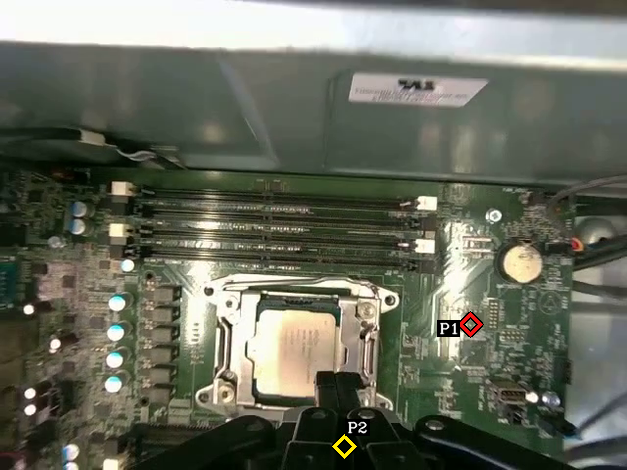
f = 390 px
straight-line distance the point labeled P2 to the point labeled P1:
12 cm
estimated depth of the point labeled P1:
20 cm
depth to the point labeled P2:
11 cm
